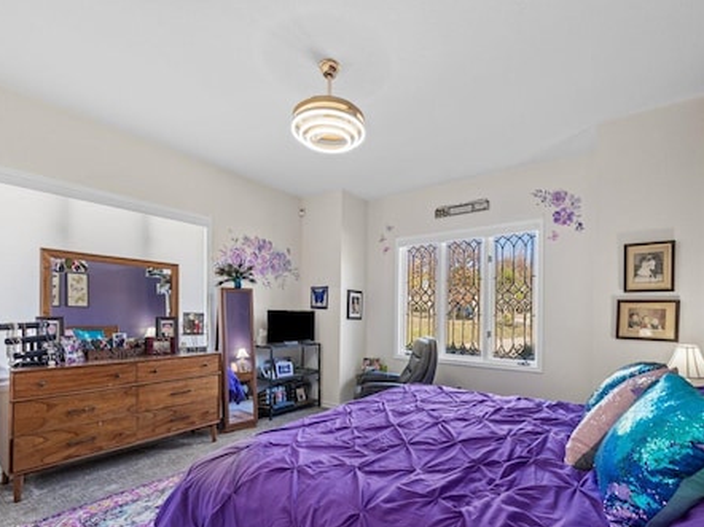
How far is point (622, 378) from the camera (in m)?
1.844
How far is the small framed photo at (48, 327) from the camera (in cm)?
285.7
